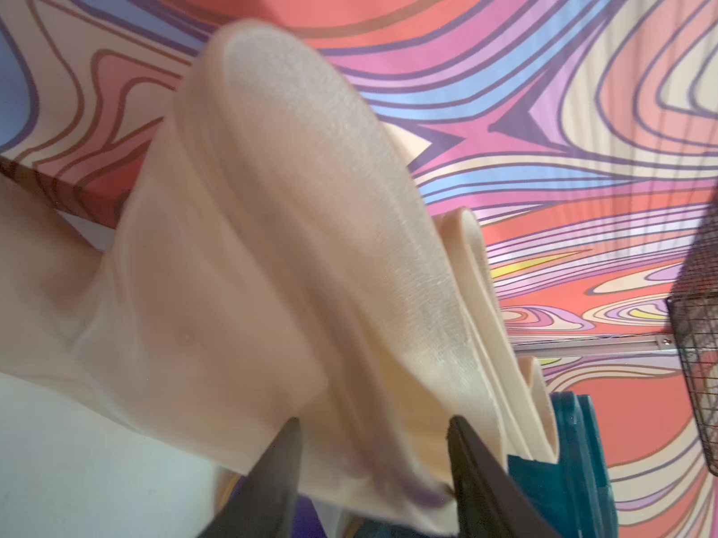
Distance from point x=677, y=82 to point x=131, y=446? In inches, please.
Approx. 16.5 inches.
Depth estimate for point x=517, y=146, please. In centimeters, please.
Approx. 19.1 centimeters.
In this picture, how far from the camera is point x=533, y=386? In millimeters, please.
Approx. 181 millimeters.
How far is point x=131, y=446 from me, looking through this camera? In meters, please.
Approx. 0.244 meters.
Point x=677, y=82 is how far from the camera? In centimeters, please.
Approx. 14.8 centimeters.
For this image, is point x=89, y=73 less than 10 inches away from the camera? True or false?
True.
